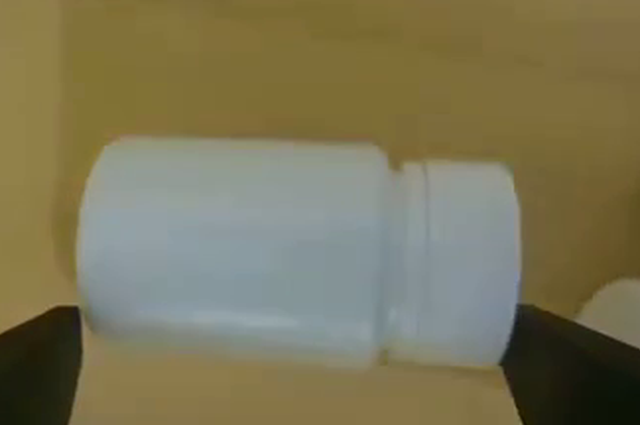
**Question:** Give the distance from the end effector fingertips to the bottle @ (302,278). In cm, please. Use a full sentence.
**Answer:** The distance separating the bottle @ (302,278) from the fingertips is 3.2cm.

